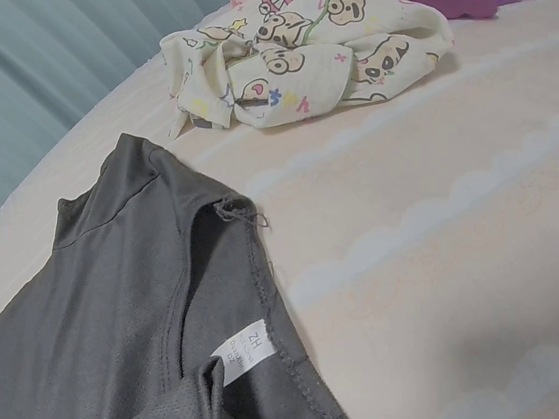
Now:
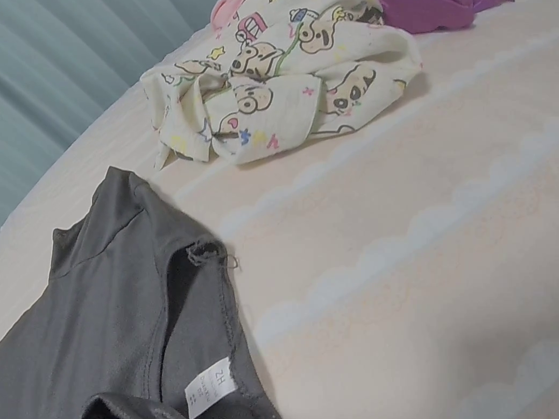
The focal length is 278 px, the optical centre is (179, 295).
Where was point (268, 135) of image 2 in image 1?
[299, 97]
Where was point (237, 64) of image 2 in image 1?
[264, 30]
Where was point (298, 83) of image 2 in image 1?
[329, 50]
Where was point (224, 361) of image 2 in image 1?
[259, 323]
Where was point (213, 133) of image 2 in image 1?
[235, 99]
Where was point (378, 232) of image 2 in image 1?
[419, 194]
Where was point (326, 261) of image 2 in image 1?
[366, 221]
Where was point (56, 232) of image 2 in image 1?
[61, 202]
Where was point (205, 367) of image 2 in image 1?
[234, 331]
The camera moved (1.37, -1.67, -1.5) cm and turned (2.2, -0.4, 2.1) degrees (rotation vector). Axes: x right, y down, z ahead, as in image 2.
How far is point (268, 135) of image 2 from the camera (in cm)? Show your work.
In image 1: (299, 97)
Lens distortion: too large to triangulate
Depth by eye ≈ 16.6 cm
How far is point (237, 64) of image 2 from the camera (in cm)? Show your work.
In image 1: (264, 30)
Lens distortion: too large to triangulate
Depth by eye ≈ 18.8 cm
